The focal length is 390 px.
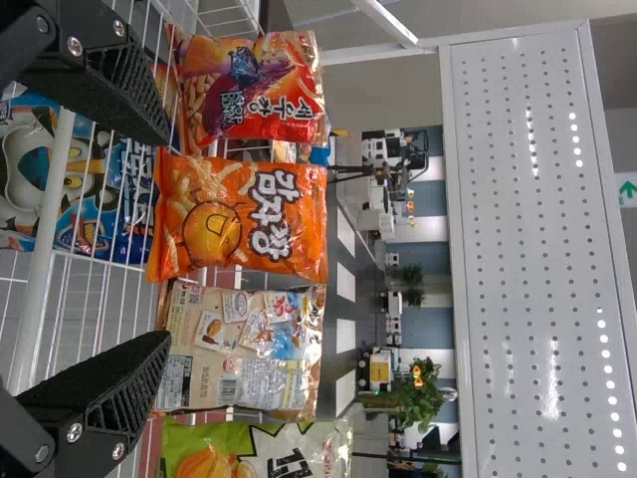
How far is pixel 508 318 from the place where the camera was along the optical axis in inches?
17.84

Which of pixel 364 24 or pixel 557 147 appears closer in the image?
pixel 557 147

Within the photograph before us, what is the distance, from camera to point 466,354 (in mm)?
455

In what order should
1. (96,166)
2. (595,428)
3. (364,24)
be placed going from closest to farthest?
(595,428)
(96,166)
(364,24)

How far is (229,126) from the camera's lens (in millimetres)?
518

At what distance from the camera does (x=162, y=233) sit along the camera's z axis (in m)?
0.44

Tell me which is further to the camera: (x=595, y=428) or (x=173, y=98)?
(x=173, y=98)

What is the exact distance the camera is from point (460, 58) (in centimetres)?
53.9

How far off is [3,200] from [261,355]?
0.37 meters

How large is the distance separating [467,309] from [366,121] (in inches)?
85.91

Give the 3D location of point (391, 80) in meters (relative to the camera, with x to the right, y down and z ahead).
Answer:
(0.368, -0.840, 2.093)

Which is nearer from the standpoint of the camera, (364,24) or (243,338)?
(243,338)

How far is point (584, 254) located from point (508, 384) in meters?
0.17

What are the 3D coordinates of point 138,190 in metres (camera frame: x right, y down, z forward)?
(-0.241, -0.060, 0.512)

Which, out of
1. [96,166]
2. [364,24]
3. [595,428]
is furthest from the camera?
[364,24]

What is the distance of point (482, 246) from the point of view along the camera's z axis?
478 millimetres

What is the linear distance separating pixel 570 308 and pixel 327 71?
6.200ft

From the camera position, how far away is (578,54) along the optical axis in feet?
1.65

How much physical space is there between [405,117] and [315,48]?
1979mm

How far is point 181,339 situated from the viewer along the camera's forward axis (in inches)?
16.91

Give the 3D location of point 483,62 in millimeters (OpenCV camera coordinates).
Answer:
(218, -238, 530)

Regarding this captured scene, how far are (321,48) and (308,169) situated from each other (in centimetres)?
168.1

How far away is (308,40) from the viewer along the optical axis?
554mm
